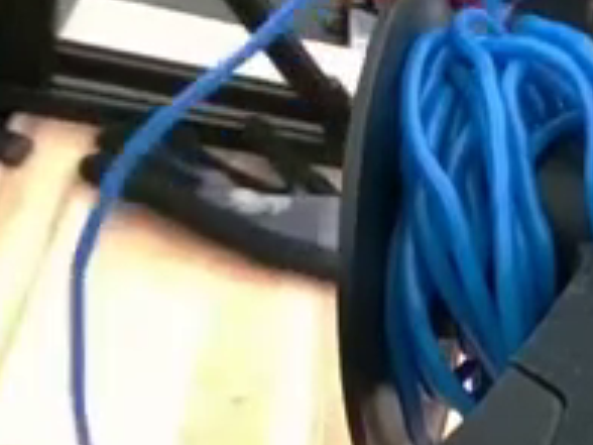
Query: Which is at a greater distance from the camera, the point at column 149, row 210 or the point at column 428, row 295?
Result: The point at column 149, row 210.
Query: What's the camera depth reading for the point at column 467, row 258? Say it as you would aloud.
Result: One hundred fifteen millimetres.
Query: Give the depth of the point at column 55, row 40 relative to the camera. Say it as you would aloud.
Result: Six hundred ninety-six millimetres.
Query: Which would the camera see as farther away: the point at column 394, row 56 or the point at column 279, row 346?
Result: The point at column 279, row 346.
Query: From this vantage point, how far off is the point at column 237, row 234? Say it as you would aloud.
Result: Six hundred thirty-two millimetres.
